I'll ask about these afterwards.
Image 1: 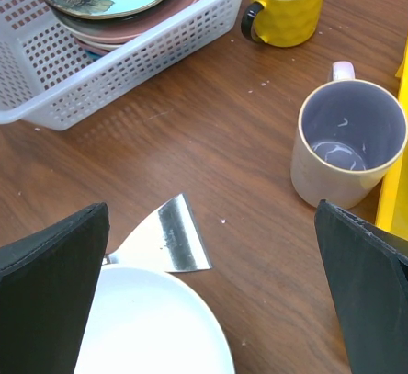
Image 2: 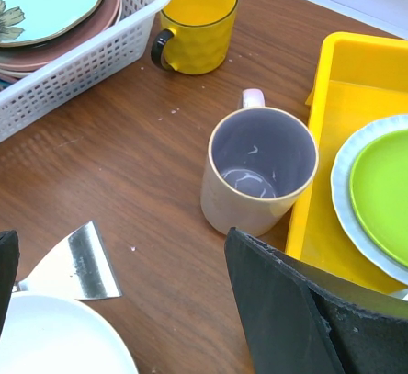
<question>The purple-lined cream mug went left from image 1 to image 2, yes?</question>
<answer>Yes</answer>
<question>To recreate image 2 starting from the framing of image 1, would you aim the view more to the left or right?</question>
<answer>Right</answer>
